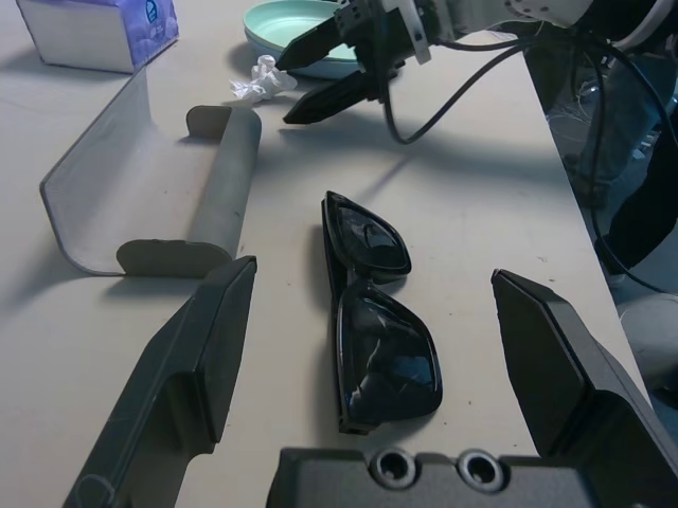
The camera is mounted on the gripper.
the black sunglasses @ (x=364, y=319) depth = 8.6 in
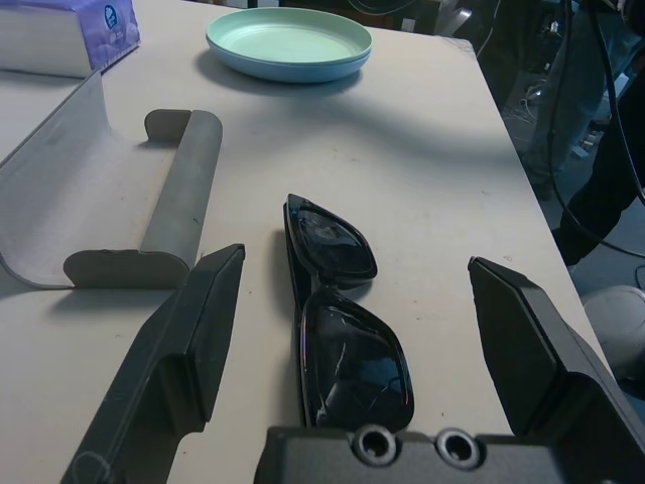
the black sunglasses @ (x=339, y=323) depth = 7.9 in
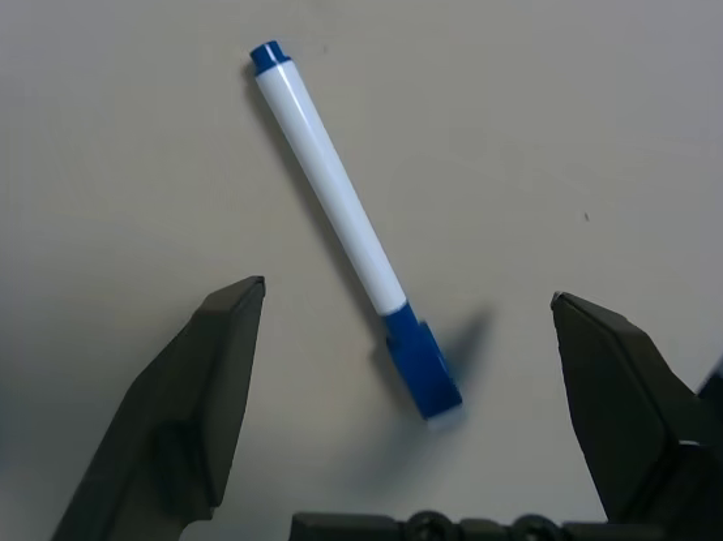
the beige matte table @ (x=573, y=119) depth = 6.0 in
